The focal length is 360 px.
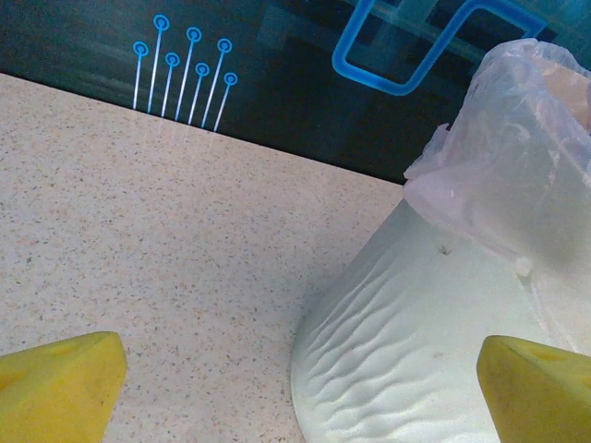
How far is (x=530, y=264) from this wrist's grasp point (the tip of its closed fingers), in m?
0.094

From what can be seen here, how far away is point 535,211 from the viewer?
126mm

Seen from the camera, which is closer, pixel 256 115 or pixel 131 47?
pixel 131 47

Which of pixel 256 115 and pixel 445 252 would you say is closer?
pixel 445 252

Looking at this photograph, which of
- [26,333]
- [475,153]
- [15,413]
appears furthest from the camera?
[26,333]

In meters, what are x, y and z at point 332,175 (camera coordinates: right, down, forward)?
(0.059, -0.072, 0.570)

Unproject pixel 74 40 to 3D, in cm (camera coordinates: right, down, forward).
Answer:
(-25.6, -21.0, 41.2)

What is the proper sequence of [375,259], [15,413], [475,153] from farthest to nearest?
1. [375,259]
2. [475,153]
3. [15,413]

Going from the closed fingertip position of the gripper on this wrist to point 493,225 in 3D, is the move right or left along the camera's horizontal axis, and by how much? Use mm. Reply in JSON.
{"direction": "right", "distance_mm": 77}

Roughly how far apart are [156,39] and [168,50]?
0.017 metres

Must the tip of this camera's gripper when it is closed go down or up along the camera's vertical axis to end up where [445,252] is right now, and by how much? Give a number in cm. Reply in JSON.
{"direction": "up", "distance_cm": 2.0}

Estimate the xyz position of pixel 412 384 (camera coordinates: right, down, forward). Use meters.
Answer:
(0.064, 0.089, 0.194)

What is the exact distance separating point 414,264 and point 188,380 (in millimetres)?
228

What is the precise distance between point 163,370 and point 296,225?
0.236m

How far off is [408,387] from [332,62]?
39.5 centimetres

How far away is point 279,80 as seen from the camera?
0.473 meters

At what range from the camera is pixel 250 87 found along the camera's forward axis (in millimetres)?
476

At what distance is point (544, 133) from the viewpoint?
4.88 inches

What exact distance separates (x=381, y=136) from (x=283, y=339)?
348 mm

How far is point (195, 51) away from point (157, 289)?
286 mm

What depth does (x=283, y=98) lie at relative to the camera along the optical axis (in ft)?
1.615

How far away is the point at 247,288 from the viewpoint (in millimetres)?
385

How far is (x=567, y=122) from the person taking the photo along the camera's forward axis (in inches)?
4.79

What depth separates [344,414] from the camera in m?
0.250

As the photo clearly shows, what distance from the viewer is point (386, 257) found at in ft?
0.699

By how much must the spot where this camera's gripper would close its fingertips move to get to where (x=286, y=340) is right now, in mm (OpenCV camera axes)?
(-10, 88, 275)

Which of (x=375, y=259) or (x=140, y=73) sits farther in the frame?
(x=140, y=73)
